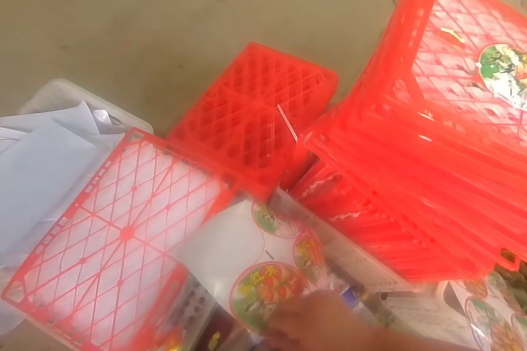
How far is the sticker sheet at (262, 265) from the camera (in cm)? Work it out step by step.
Opposite edges: (226, 208), (304, 293)
Real size ≈ 20.8 cm
Size in the image = √((304 − 226)² + (293 − 208)²) = 115 px
Focal length ≈ 280 px
Depth = focal length × real size / size in the image = 280 × 20.8 / 115 = 50.6 cm
